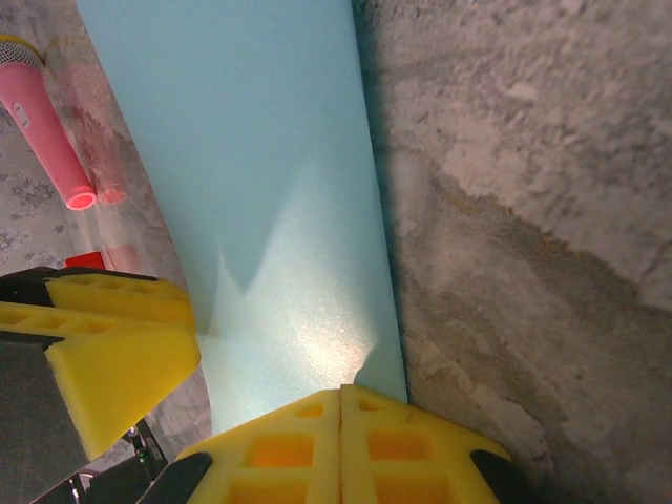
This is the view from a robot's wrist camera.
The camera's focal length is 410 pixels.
Can you tell how far the point at column 419, row 465 is from the camera? [centimetres]
Roughly 6.0cm.
Estimate how far from the lens the point at column 305, row 359 is. [centimetres]
The depth is 10.6cm.
Quick one: depth of the point at column 172, row 82? [centimetres]
About 11.3cm from the camera.
Find the real distance, not the image one, between the point at column 407, row 36 and the point at column 419, row 465. [centimetres]
6.3cm or so.
The point at column 132, row 38 is less than 6cm from camera, true? Write 1 for yes and 0 for no.
0
Going by depth from the camera, is the point at column 407, row 36 the nearer one relative to the point at column 182, row 301? Write 1 for yes and 0 for no.
1
Compute the depth of the point at column 192, row 266 in camera coordinates. [centimetres]
About 14.7cm from the camera.
Report the point-to-point distance between the point at column 305, row 359 and the point at column 182, row 301. [centimetres]
Straight line: 7.3cm.
